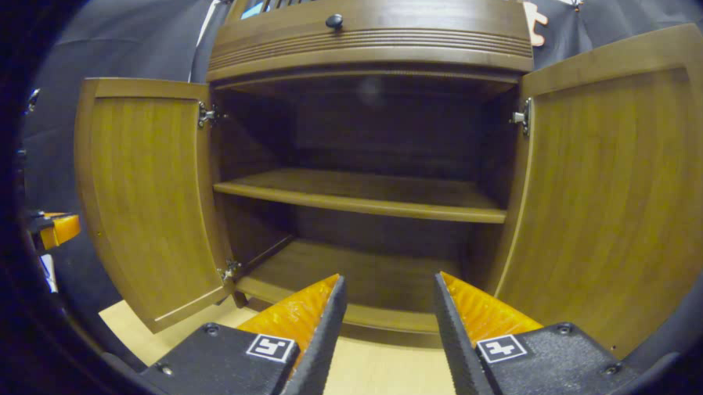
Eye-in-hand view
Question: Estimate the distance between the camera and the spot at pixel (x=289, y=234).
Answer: I'd estimate 23.8 inches.

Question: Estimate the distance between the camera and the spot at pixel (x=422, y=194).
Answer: I'd estimate 13.7 inches.

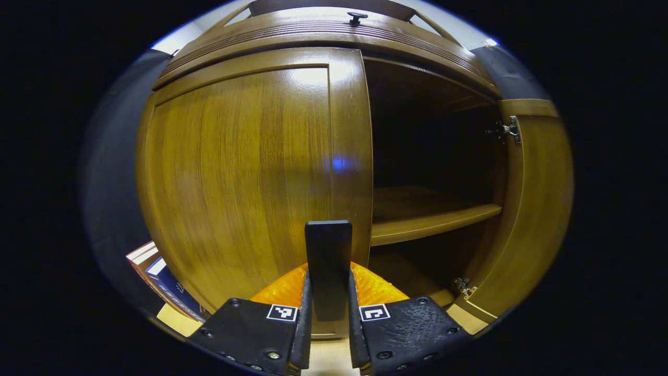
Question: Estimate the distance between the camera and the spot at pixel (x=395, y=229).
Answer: I'd estimate 6.0 inches.

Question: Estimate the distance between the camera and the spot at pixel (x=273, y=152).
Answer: I'd estimate 4.8 inches.

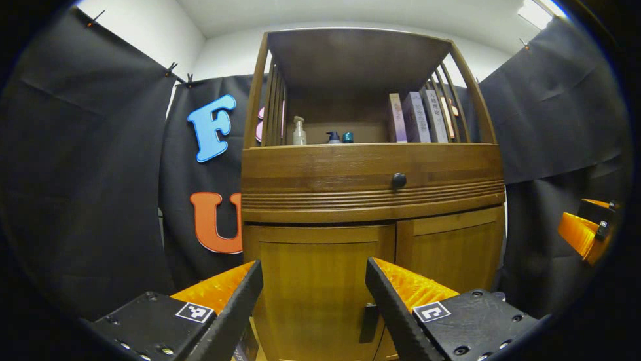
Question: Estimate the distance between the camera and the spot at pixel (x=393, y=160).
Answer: I'd estimate 13.4 inches.

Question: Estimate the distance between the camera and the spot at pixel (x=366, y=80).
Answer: I'd estimate 26.1 inches.

